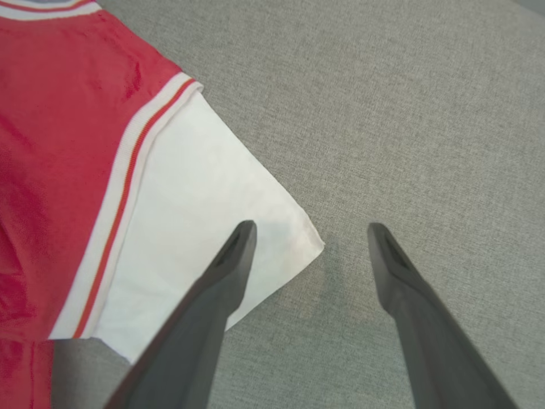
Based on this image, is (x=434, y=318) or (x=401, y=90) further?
(x=401, y=90)

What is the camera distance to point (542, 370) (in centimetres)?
16.3

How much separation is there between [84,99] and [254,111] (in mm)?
100

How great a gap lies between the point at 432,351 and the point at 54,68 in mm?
232

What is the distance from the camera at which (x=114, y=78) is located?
0.175 metres

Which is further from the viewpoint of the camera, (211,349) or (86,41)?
(86,41)

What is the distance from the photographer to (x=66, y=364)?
0.169m

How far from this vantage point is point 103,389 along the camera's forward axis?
16.7cm

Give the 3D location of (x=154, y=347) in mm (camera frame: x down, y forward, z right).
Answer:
(30, 61, -25)

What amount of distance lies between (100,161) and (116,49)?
0.229 ft

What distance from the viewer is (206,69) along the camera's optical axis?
0.595 ft

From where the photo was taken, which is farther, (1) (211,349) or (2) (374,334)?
(2) (374,334)

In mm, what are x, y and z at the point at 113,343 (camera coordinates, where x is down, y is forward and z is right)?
(80, 166, -90)

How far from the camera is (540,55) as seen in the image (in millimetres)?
190

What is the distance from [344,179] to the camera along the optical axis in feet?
0.566

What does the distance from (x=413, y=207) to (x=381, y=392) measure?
0.116 m

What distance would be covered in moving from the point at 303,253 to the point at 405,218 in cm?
6.9

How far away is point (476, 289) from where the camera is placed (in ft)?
0.545

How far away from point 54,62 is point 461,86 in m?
0.265

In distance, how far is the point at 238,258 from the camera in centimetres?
8.6

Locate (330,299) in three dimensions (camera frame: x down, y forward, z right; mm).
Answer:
(58, 166, 35)
